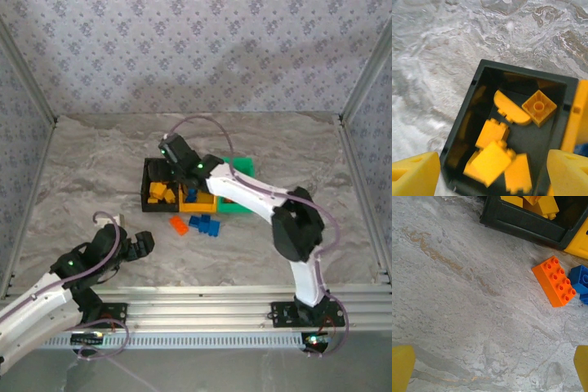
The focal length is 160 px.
To center on the black bin at (462, 122), the arm must translate left.
Depth-wise, along the approach, the black bin at (462, 122) lies in front of the fingers by 95 millimeters.
